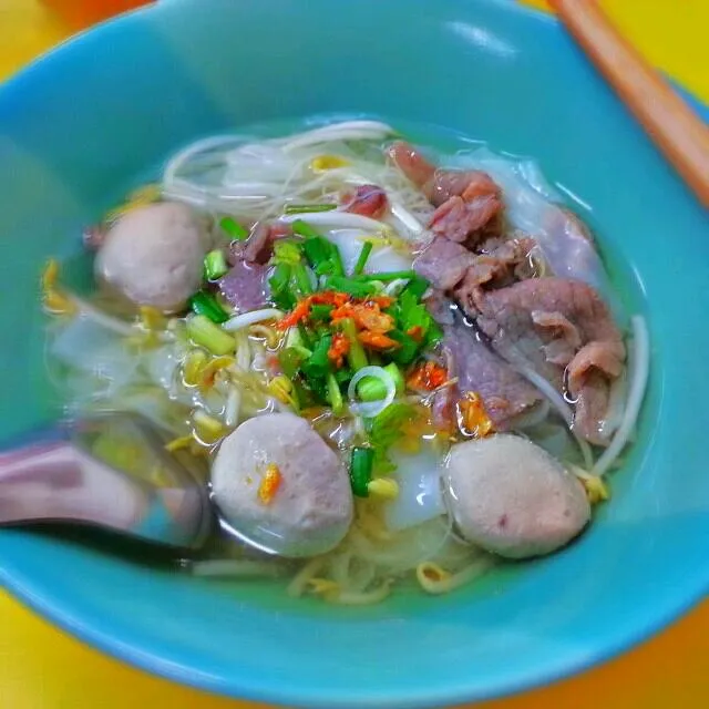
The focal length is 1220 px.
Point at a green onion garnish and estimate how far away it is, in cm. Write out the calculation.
Pixel: (388, 276)
Edge pixels: (357, 278), (415, 274)
Span in the image = sqrt((415 - 357)^2 + (278 - 274)^2) = 58 px
Real span: about 1.3 cm
Distance = focal length * real span / span in the image = 1220 * 1.3 / 58 = 27.3 cm
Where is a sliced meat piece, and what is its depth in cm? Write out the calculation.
Pixel: (556, 338)
Edge pixels: (472, 289), (607, 387)
Span in the image = sqrt((607 - 472)^2 + (387 - 289)^2) = 167 px
Real span: about 3.6 cm
Distance = focal length * real span / span in the image = 1220 * 3.6 / 167 = 26.3 cm
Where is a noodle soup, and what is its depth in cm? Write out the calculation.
Pixel: (362, 356)
Edge pixels: (52, 263), (628, 440)
Span in the image = sqrt((628 - 52)^2 + (440 - 263)^2) = 603 px
Real span: about 13.1 cm
Distance = focal length * real span / span in the image = 1220 * 13.1 / 603 = 26.5 cm
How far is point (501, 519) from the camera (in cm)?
23.9
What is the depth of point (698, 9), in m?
0.33
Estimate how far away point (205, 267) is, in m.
0.28
